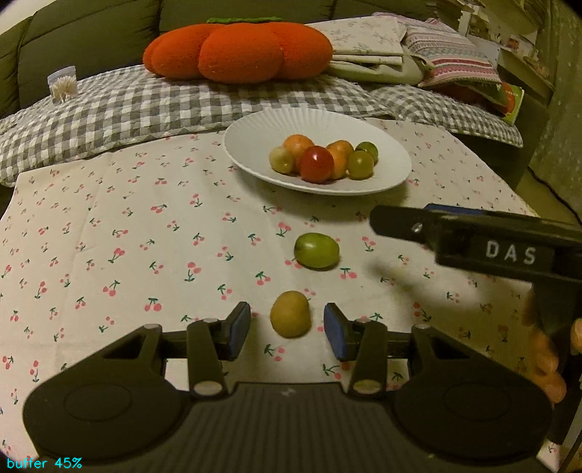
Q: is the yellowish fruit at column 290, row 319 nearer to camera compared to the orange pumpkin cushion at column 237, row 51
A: Yes.
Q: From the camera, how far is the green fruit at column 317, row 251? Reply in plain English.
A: I'd say 19.9 cm.
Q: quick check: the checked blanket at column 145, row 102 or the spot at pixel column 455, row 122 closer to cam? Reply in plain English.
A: The checked blanket at column 145, row 102 is nearer.
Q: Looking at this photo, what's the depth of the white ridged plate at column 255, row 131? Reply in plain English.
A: The depth is 31.2 cm.
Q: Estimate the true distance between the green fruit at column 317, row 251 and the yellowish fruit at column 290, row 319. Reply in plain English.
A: Just about 6.0 cm.
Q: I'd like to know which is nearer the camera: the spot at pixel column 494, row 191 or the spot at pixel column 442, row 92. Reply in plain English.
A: Should be the spot at pixel column 494, row 191.
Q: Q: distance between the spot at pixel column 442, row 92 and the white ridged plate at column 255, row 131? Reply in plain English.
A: 61.2 cm
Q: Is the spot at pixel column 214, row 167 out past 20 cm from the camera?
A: Yes.
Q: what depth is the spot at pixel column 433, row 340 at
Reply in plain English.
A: Looks like 8.2 cm.
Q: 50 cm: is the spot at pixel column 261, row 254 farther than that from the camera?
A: No.
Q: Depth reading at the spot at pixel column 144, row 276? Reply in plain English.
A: It's 19.2 cm away.
